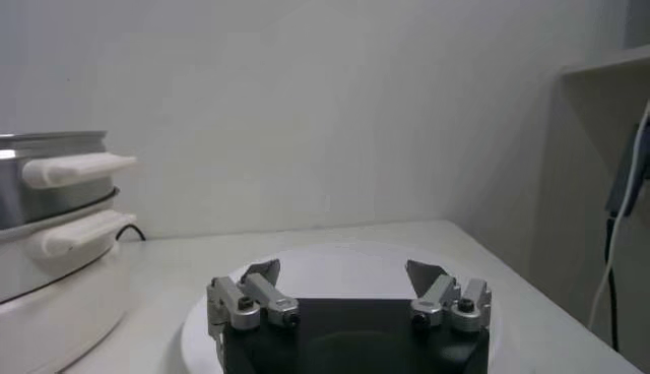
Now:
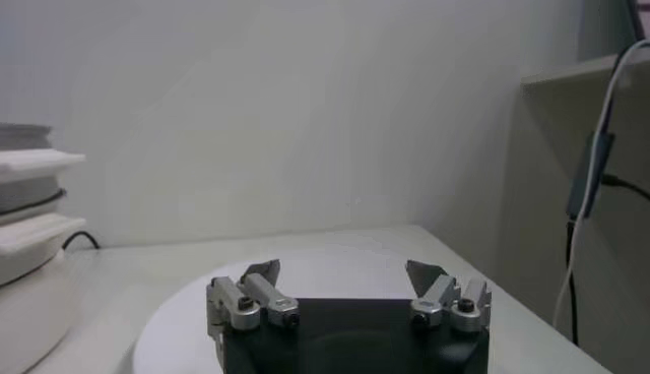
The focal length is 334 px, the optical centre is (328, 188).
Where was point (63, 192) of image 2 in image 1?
[116, 190]
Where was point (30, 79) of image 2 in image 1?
[84, 85]
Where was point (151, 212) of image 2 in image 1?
[191, 207]
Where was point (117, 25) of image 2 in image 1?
[157, 32]
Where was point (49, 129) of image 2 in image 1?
[104, 133]
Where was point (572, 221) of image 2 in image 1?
[612, 218]
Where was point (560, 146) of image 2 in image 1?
[601, 139]
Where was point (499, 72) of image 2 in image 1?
[534, 63]
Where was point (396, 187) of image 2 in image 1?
[425, 182]
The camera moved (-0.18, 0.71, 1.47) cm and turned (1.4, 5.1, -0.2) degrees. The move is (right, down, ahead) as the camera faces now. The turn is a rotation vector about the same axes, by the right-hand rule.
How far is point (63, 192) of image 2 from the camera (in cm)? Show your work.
Same point in image 1: (116, 190)
Lens distortion: small
With the camera's turn undone = (116, 190) rotated by (-1.4, -5.1, 0.2) degrees = (72, 198)
Shift in x = 72 - 63 = 9 px, too small to triangulate
Depth ≈ 34.9 cm
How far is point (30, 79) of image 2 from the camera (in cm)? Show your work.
Same point in image 1: (84, 85)
Lens distortion: small
With the camera's turn undone = (84, 85) rotated by (-1.4, -5.1, 0.2) degrees = (38, 86)
Shift in x = 38 - 30 = 8 px, too small to triangulate
Depth ≈ 56.8 cm
